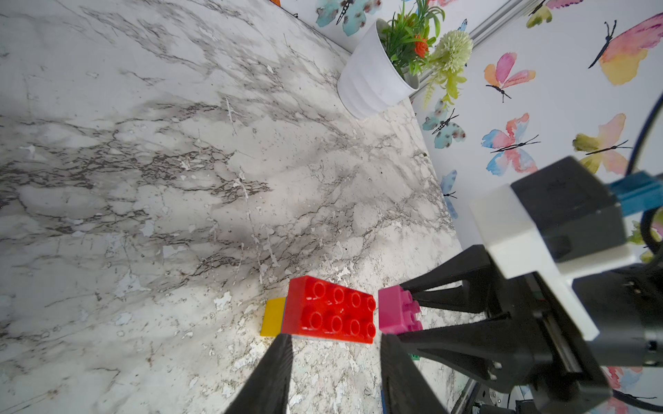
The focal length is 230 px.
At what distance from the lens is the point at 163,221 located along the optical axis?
20.1 cm

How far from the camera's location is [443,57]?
432mm

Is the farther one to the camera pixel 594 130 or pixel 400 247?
pixel 594 130

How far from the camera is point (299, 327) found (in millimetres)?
131

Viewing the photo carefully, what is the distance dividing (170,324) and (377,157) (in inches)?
16.33

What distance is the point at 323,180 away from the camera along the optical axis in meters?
0.352

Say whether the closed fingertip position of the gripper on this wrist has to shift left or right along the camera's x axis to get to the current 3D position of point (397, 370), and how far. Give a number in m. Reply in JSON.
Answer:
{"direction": "right", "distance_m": 0.019}

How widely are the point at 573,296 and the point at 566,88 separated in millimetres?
705

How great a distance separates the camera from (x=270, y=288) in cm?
24.7

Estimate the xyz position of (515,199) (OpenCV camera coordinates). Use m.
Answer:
(0.074, -0.004, 0.095)

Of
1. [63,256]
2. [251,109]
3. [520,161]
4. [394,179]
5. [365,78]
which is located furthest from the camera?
[520,161]

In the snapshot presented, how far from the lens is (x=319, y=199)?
13.19 inches

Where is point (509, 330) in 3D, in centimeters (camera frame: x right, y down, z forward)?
(9.9, 6.3, 13.1)

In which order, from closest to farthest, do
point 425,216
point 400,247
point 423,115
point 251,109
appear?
1. point 251,109
2. point 400,247
3. point 425,216
4. point 423,115

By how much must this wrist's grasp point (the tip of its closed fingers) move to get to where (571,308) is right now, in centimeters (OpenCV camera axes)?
(10.5, -1.0, 0.7)

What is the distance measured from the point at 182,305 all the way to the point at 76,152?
0.136 m

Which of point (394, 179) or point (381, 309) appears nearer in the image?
point (381, 309)

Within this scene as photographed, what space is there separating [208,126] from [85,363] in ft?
0.684

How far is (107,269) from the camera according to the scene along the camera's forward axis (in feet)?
0.557

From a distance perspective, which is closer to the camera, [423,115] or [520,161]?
[520,161]

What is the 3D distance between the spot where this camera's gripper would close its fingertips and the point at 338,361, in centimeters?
21.6

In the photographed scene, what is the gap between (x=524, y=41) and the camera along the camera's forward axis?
1.945 ft

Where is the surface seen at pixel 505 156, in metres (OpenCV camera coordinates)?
(0.467, -0.139, 0.635)

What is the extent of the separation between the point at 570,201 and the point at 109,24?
36.6 centimetres

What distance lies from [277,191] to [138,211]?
0.135 metres

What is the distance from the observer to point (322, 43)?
0.476 m

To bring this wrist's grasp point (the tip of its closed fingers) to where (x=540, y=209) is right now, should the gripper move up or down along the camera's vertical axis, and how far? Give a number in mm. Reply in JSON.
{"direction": "up", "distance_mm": 51}
